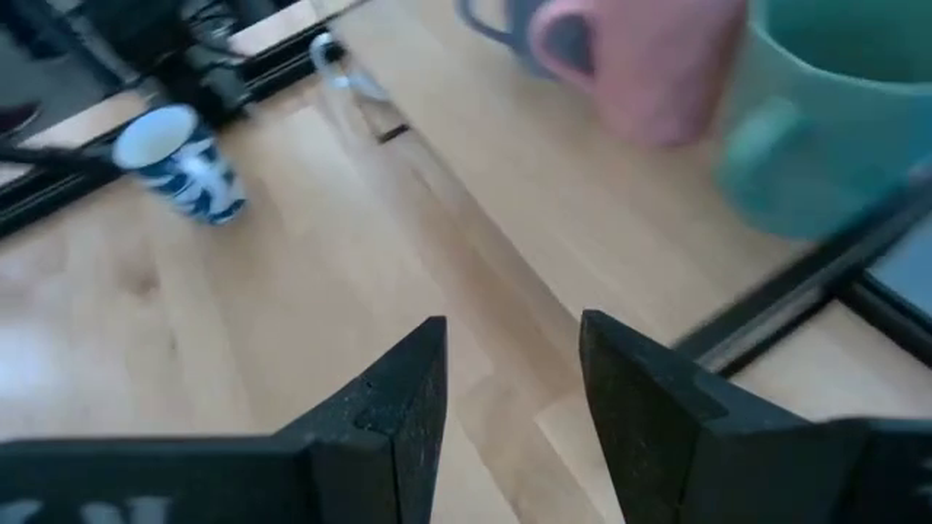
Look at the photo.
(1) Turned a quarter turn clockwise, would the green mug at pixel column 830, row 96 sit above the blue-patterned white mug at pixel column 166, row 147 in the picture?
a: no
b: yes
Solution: a: no
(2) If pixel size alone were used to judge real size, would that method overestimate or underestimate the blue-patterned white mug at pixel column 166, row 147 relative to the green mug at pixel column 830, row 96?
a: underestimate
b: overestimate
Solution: a: underestimate
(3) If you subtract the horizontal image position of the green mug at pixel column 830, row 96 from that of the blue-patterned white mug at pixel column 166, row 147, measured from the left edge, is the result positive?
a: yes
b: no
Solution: b: no
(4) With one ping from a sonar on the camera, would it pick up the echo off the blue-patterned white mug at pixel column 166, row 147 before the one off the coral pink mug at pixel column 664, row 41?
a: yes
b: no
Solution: b: no
